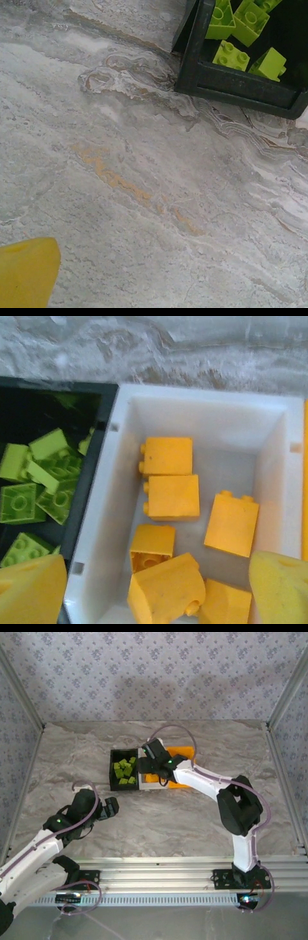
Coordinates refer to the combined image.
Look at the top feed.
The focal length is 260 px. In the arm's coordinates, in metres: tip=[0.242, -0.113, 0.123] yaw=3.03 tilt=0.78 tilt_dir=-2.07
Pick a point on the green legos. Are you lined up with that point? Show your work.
Green legos: at (244, 39)
Spot straight below the gripper: (136, 238)
Error right in the picture ≈ 0.097 m
Error up in the picture ≈ 0.190 m
Picture right, in the arm's axes = (cos(yaw), sin(yaw)) = (cos(3.03), sin(3.03)) = (-0.994, 0.111)
Picture up, in the arm's axes = (-sin(yaw), cos(yaw)) = (-0.111, -0.994)
Move = error right × picture right + error up × picture up = 0.097 × (-0.994, 0.111) + 0.190 × (-0.111, -0.994) = (-0.118, -0.178) m
New position = tip + move = (0.242, -0.113) + (-0.118, -0.178) = (0.124, -0.291) m
Length of the move = √((-0.118)² + (-0.178)²) = 0.214 m
Lined up (within 0.02 m)? 0.214 ≥ 0.02, so no
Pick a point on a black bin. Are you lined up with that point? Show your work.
Black bin: at (244, 84)
Spot straight below the gripper: (136, 238)
Error right in the picture ≈ 0.076 m
Error up in the picture ≈ 0.120 m
Picture right, in the arm's axes = (cos(yaw), sin(yaw)) = (cos(3.03), sin(3.03)) = (-0.994, 0.111)
Picture up, in the arm's axes = (-sin(yaw), cos(yaw)) = (-0.111, -0.994)
Move = error right × picture right + error up × picture up = 0.076 × (-0.994, 0.111) + 0.120 × (-0.111, -0.994) = (-0.089, -0.111) m
New position = tip + move = (0.242, -0.113) + (-0.089, -0.111) = (0.153, -0.224) m
Length of the move = √((-0.089)² + (-0.111)²) = 0.142 m
Lined up (within 0.02 m)? 0.142 ≥ 0.02, so no
